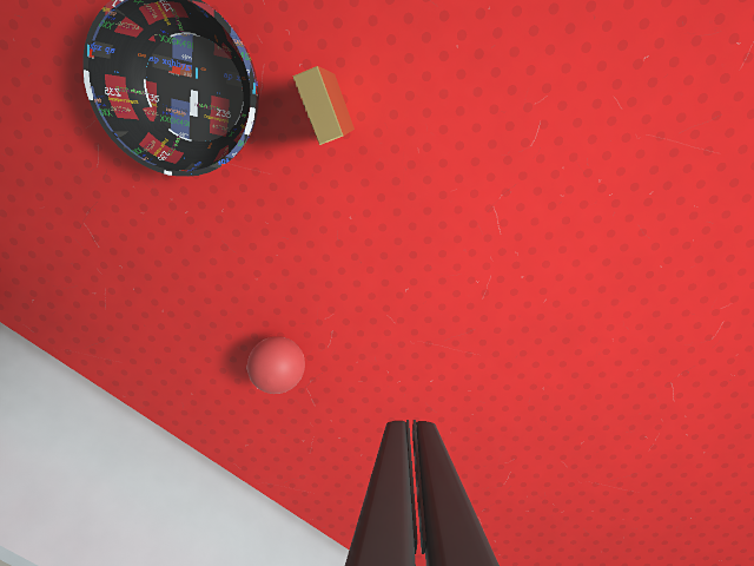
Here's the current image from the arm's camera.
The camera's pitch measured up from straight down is 23°.
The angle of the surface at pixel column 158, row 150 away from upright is 25°.
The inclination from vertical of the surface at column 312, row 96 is 90°.
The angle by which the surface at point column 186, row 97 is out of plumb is 90°.
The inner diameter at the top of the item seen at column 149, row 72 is 122 millimeters.
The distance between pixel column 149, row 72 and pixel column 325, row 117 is 183 millimeters.
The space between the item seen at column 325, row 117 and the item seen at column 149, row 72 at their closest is 37 millimeters.
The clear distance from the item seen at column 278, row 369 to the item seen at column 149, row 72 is 166 millimeters.
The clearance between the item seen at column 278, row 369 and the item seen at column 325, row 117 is 197 millimeters.
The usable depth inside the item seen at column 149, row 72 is 43 millimeters.
